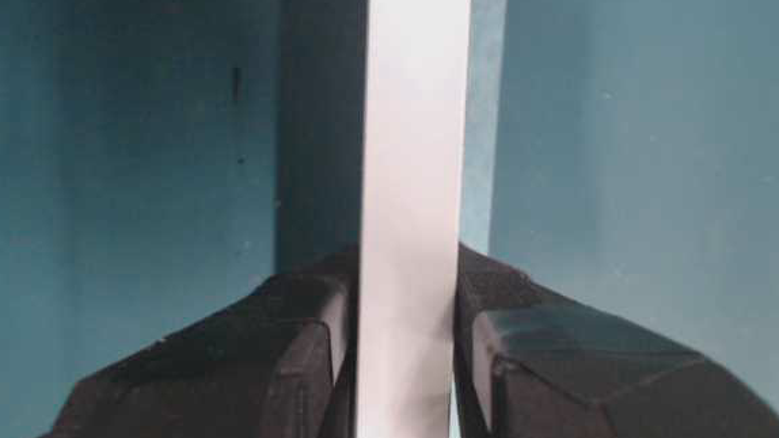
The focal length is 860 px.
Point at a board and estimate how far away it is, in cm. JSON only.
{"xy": [415, 176], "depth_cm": 12.6}
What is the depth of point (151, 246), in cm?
17.8
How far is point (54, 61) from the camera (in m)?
0.17
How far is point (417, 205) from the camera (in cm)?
12.7
